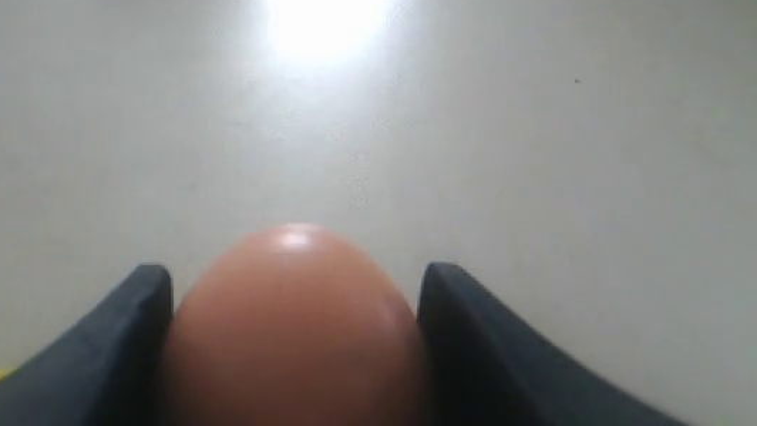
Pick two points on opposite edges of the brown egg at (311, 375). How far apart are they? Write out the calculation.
Real span: about 3.9 cm
Edges: (160, 379), (429, 373)
Span in the image = sqrt((429 - 160)^2 + (379 - 373)^2) = 269 px
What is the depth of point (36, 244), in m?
0.25
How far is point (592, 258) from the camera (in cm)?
24.2
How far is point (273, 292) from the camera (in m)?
0.10
